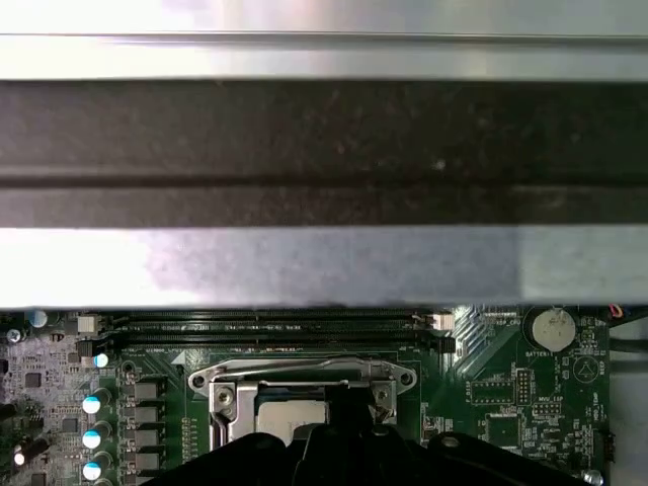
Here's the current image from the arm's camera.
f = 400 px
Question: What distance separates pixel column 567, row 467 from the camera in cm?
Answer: 18.5 cm.

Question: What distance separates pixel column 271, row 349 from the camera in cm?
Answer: 18.1 cm.

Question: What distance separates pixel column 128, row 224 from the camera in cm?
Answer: 3.3 cm.

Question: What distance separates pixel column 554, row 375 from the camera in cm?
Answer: 18.4 cm.

